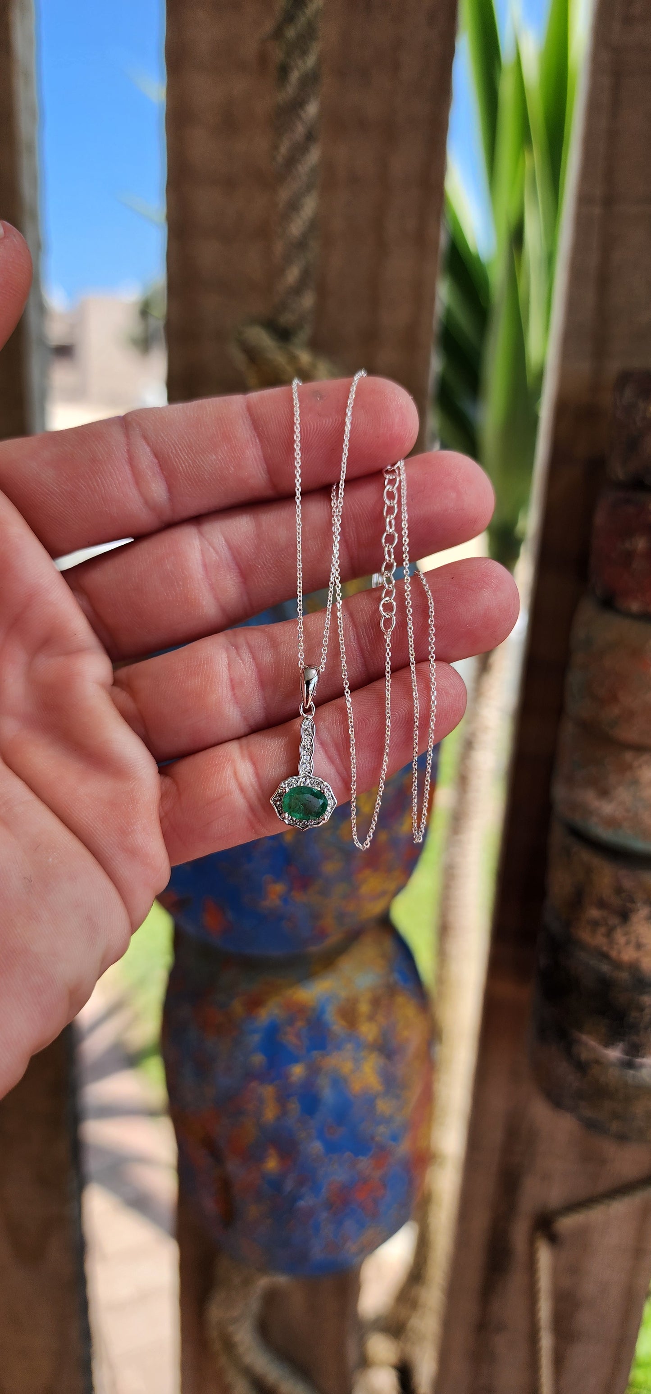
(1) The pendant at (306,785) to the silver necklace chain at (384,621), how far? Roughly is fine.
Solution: 3 cm
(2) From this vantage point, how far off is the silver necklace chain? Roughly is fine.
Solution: 19 cm
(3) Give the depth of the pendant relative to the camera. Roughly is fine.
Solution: 19 cm
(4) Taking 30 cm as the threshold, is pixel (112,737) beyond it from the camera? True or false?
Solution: False
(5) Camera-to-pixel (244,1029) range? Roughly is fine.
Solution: 22 cm
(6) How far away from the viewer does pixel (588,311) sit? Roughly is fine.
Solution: 22 cm
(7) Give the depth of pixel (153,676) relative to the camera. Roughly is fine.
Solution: 19 cm
